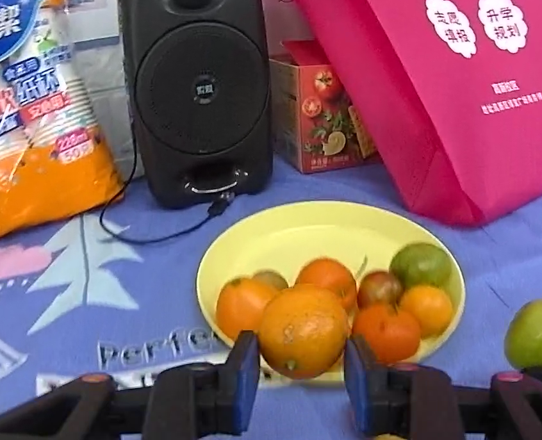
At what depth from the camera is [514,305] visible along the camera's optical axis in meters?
0.294

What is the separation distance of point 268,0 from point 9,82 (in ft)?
0.948

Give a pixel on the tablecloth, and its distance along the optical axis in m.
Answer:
[27,357], 0.265 m

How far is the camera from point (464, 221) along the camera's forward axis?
0.380m

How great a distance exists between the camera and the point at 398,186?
0.409m

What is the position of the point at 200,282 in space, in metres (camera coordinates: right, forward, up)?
(-0.046, 0.306, -0.040)

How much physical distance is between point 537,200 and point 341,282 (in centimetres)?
26.6

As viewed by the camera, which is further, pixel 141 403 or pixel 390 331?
pixel 390 331

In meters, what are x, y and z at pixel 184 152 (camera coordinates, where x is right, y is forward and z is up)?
(-0.074, 0.403, 0.058)

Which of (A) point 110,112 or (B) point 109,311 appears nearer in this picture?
(B) point 109,311

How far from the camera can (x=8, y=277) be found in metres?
0.342

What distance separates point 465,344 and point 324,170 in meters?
0.248

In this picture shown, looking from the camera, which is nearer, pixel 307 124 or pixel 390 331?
pixel 390 331

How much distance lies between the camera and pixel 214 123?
1.313 feet

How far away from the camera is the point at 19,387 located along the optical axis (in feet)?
0.789

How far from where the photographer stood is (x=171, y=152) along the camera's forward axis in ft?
1.313

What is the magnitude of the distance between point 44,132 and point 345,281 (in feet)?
0.944

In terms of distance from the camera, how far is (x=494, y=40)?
43.2 cm
